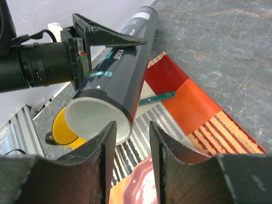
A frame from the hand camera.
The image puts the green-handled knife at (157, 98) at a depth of 0.359 meters.
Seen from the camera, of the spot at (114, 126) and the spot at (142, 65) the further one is the spot at (142, 65).
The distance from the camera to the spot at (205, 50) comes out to 0.373 meters.
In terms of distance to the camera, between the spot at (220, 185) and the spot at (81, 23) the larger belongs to the spot at (81, 23).
